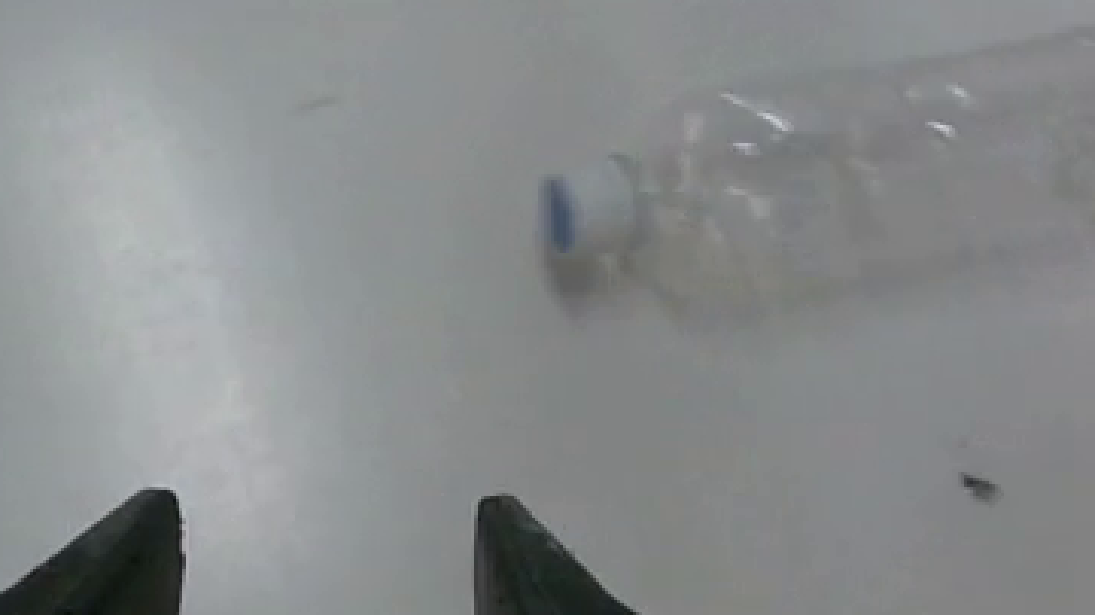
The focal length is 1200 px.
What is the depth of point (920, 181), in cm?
43.6
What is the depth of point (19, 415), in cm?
38.9
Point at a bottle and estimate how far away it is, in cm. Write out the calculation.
Pixel: (807, 190)
Endpoints: (845, 72), (882, 285)
Span in the image = √((882 - 845)² + (285 - 72)²) = 216 px
True span ≈ 8.3 cm
Depth = focal length · true span / span in the image = 1200 · 8.3 / 216 = 46.1 cm
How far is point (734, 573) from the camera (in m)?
0.394
